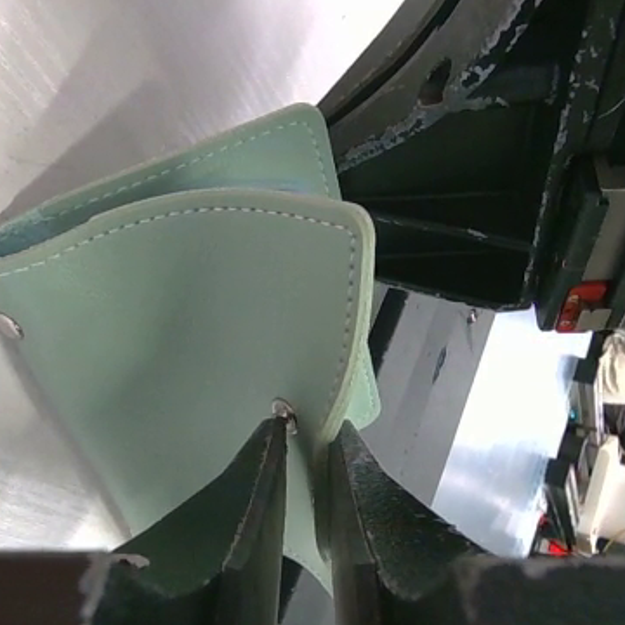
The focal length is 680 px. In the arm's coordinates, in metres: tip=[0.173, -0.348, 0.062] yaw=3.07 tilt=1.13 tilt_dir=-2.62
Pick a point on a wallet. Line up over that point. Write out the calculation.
Wallet: at (186, 292)
Where the gripper would land: (224, 412)
Error right in the image ≈ -0.008 m
Error up in the image ≈ 0.031 m
Image right, in the arm's axes = (cos(yaw), sin(yaw)) = (cos(3.07), sin(3.07)) = (-0.997, 0.072)
Image up, in the arm's axes = (-sin(yaw), cos(yaw)) = (-0.072, -0.997)
Move = error right · image right + error up · image up = -0.008 · (-0.997, 0.072) + 0.031 · (-0.072, -0.997) = (0.006, -0.031) m
Goal = tip + move = (0.173, -0.348) + (0.006, -0.031) = (0.179, -0.379) m
Distance to move = √(0.006² + (-0.031)²) = 0.032 m
Lined up to begin with (within 0.02 m)? 0.032 ≥ 0.02, so no
